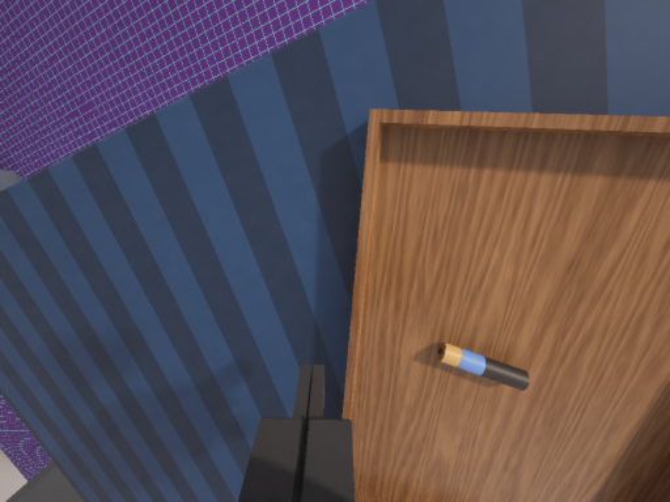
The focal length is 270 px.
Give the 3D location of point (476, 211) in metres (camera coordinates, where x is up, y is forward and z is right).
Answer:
(0.019, 0.126, 0.067)

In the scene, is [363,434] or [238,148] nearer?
[238,148]

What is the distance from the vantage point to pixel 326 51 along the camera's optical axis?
122 millimetres

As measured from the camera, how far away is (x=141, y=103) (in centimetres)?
110.0

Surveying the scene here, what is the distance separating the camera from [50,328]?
0.806 feet

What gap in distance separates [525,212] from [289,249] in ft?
0.395

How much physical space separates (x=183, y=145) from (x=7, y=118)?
1.952 metres

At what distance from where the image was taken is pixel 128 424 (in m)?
0.268

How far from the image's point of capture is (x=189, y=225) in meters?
0.171

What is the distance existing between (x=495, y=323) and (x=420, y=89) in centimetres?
12.1

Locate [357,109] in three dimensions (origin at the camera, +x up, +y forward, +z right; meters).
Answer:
(0.067, 0.127, 0.011)

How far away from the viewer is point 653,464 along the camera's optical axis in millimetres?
148

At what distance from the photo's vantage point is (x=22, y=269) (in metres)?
0.227

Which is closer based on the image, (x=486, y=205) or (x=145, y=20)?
(x=486, y=205)

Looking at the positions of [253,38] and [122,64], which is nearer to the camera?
[253,38]

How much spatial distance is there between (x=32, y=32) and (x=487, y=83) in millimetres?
1846

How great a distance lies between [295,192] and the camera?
14.8cm

